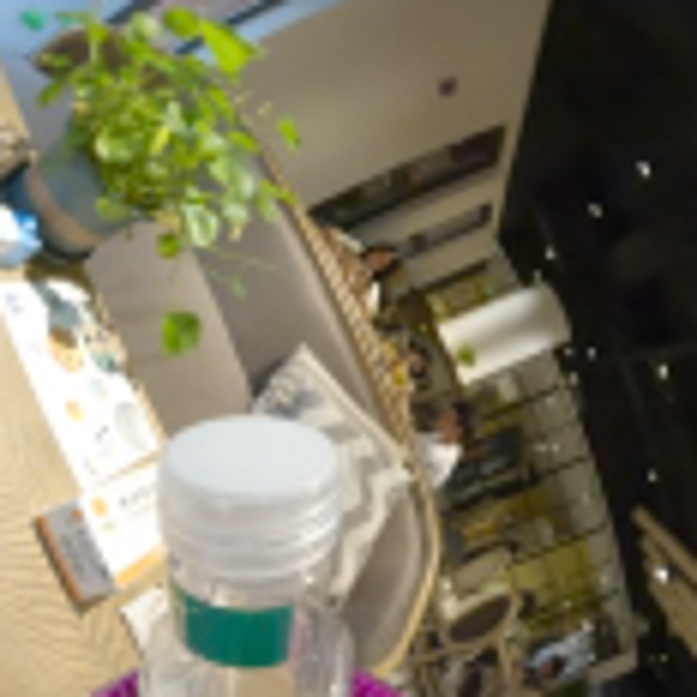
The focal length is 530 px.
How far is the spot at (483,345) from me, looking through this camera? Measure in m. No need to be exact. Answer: The range from the camera to the spot at (483,345) is 5.2 meters.
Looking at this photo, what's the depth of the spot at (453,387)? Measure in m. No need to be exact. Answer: Measured from the camera, the spot at (453,387) is 4.6 meters away.
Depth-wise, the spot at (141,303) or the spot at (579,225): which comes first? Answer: Between the spot at (141,303) and the spot at (579,225), the lens is nearest to the spot at (141,303).
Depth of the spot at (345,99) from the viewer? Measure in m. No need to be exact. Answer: The distance between the lens and the spot at (345,99) is 2.3 meters.
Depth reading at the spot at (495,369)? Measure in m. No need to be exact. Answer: From where the picture was taken, the spot at (495,369) is about 5.2 meters away.
